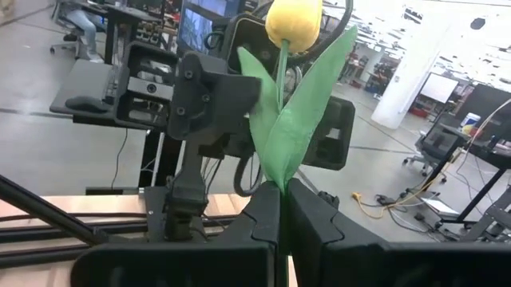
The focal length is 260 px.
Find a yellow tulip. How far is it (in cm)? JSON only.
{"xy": [293, 17], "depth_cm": 13.9}
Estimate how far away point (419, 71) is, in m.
4.557
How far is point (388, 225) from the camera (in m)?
2.583
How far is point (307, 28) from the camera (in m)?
0.143
